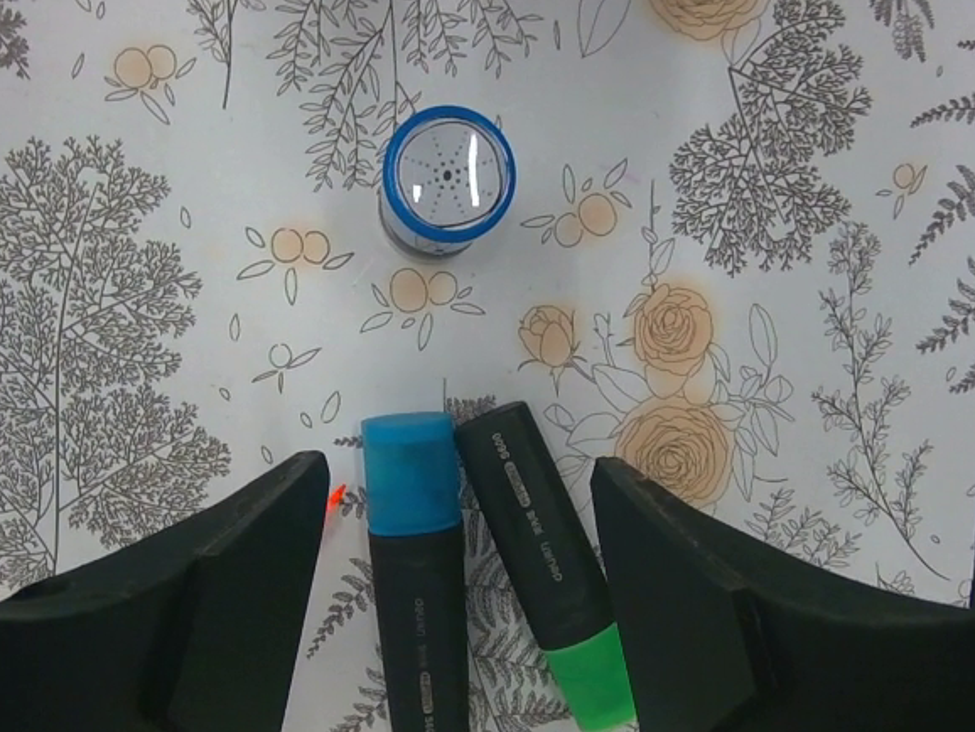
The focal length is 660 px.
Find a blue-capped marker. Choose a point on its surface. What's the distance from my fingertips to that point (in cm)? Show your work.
Where the fingertips would meet: at (458, 470), depth ≈ 14.9 cm
Blue-capped marker: at (412, 464), depth ≈ 18.4 cm
Ahead = object depth − fingertip depth = 18.4 − 14.9 = 3.5 cm
Right of the fingertips ≈ -1.3 cm
Down from the fingertips ≈ 0.3 cm
Distance = √(ahead² + right² + down²) = √(3.5² + (-1.3)² + 0.3²) = 3.7 cm
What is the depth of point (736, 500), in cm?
21.7
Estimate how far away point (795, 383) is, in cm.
21.4
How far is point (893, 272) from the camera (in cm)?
21.3
